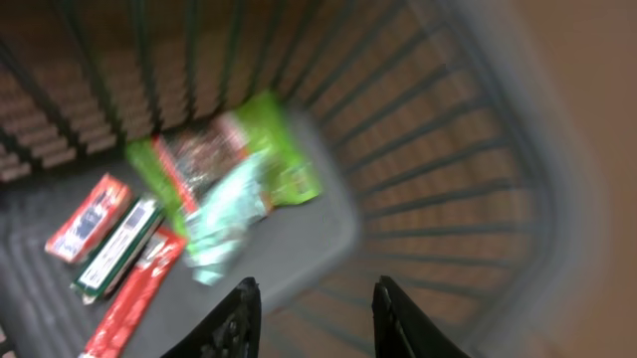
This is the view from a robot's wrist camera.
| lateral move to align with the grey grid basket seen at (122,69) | 145mm to the left |
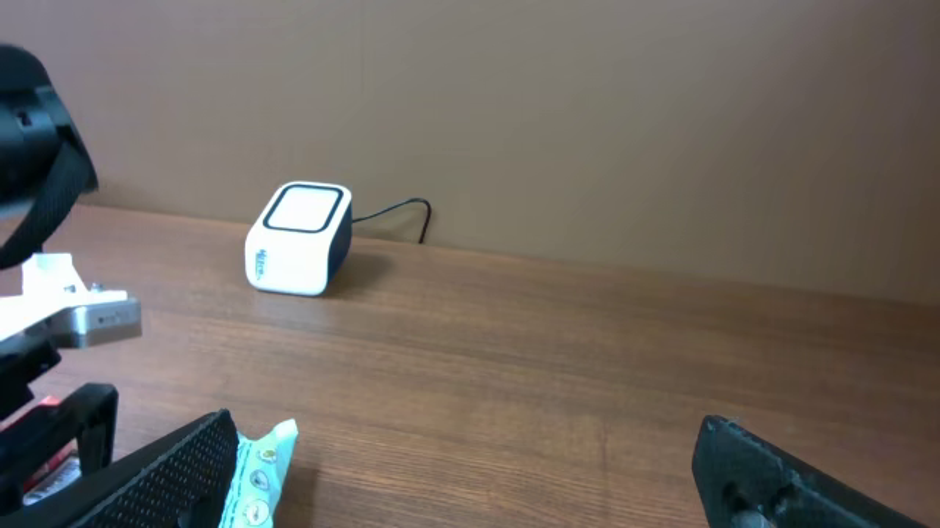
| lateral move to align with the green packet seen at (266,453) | 116mm to the left |
